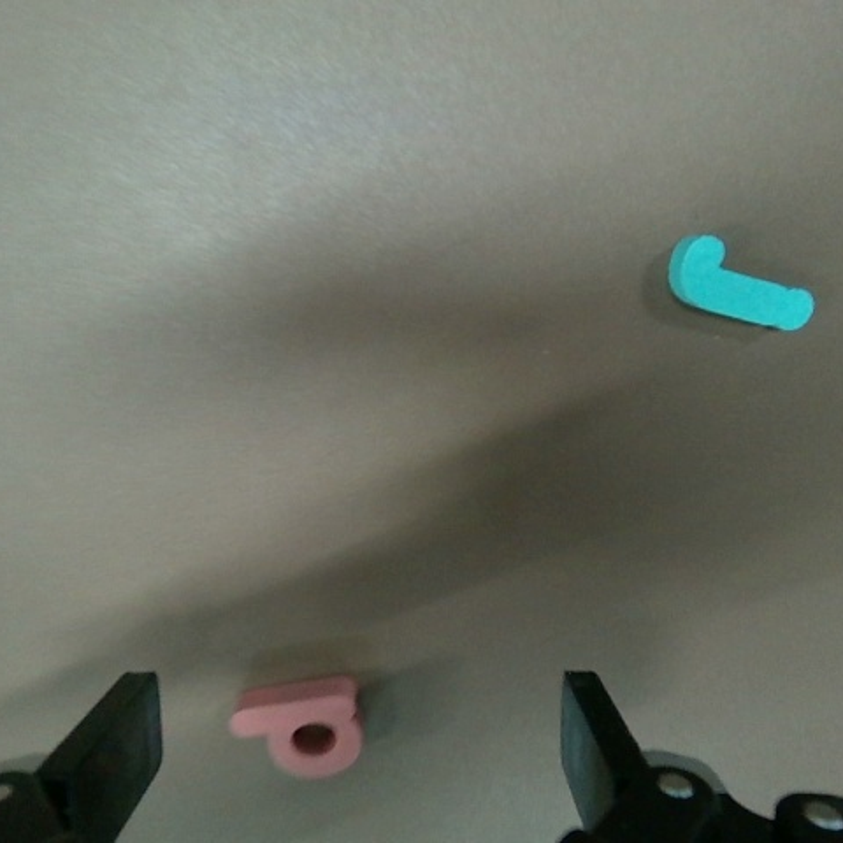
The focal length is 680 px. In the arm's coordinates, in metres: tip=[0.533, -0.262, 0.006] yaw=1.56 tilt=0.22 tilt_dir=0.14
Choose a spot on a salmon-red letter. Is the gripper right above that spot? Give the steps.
Salmon-red letter: pixel (306, 724)
Where the gripper would land: (364, 654)
Error right in the picture ≈ -0.016 m
Error up in the picture ≈ -0.020 m
Picture right, in the arm's axes = (cos(yaw), sin(yaw)) = (cos(1.56), sin(1.56)) = (0.011, 1.000)
Picture up, in the arm's axes = (-sin(yaw), cos(yaw)) = (-1.000, 0.011)
Move = error right × picture right + error up × picture up = -0.016 × (0.011, 1.000) + (-0.020) × (-1.000, 0.011) = (0.020, -0.016) m
Goal = tip + move = (0.533, -0.262) + (0.020, -0.016) = (0.553, -0.278) m
Length of the move = √(0.020² + (-0.016)²) = 0.026 m
Lined up (within 0.02 m)? 0.026 ≥ 0.02, so no
